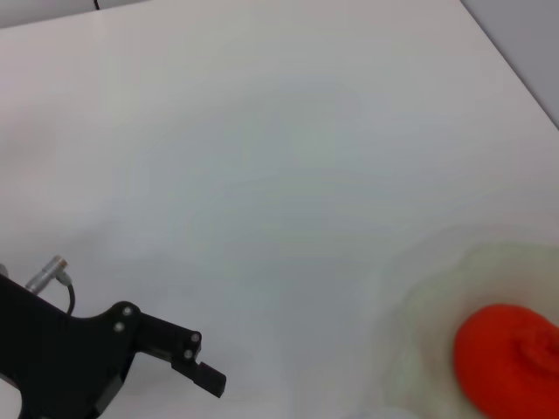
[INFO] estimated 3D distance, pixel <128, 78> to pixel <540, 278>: 42 cm
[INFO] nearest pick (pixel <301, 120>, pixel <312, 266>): Pixel <312, 266>
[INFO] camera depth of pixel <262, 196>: 47 cm
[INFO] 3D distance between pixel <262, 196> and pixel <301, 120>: 10 cm
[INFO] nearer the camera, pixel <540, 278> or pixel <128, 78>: Pixel <540, 278>
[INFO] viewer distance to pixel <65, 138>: 49 cm
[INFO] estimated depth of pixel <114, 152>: 49 cm
